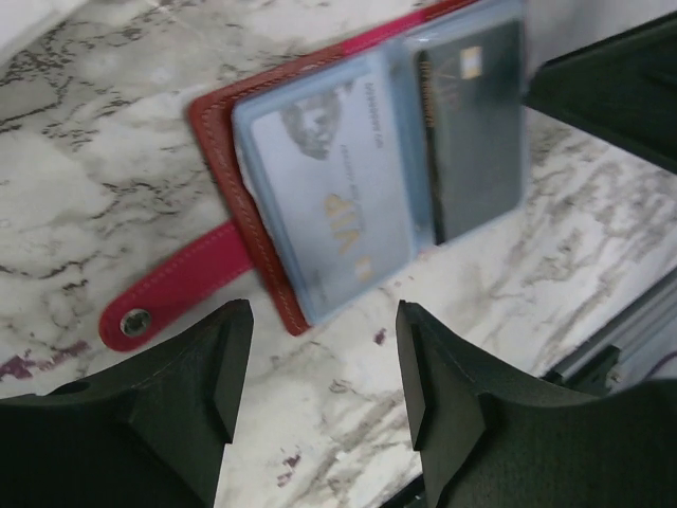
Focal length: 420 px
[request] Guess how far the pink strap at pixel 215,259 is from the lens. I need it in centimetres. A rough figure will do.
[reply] 15 cm
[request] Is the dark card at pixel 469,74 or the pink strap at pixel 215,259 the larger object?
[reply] the dark card
